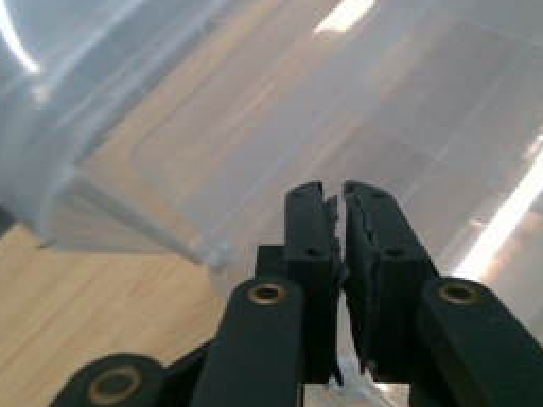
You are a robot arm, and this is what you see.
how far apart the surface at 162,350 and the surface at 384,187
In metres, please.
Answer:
0.208 metres
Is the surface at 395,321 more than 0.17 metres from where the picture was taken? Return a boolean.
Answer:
False
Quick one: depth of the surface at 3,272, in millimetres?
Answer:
461 millimetres
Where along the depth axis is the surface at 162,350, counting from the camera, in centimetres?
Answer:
35.1 centimetres
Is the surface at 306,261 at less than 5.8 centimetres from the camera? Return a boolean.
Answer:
False
